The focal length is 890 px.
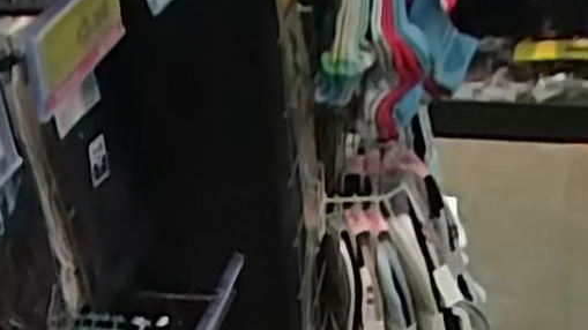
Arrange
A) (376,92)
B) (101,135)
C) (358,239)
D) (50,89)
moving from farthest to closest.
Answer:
(358,239), (376,92), (101,135), (50,89)

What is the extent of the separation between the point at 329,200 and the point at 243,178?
0.178 metres

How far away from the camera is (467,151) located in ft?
7.542

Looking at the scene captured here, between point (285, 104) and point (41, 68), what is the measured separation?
285 mm

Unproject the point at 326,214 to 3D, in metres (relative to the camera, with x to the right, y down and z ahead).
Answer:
(0.030, 0.046, 0.833)

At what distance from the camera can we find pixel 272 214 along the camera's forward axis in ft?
2.318

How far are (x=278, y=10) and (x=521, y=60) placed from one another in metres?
1.839

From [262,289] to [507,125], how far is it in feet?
5.560

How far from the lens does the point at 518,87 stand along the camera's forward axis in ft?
7.655

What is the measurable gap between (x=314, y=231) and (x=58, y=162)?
0.980 feet

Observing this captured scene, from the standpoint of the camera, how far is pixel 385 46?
2.263 feet

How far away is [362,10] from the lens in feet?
2.169

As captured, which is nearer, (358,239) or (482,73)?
(358,239)

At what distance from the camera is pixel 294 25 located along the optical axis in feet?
2.229

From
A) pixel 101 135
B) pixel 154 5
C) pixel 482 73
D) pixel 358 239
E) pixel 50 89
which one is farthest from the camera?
pixel 482 73

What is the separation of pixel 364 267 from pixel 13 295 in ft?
1.293

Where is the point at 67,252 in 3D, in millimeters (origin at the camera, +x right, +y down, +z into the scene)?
(-163, 63, 633)

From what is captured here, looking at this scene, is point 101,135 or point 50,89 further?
point 101,135

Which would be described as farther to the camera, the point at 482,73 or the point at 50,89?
the point at 482,73

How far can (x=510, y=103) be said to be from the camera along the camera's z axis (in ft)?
7.651

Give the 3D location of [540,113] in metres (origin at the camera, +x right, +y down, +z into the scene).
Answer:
(0.618, -0.128, 2.313)

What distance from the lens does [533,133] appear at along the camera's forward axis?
2.296 m

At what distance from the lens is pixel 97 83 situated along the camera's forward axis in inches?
24.61
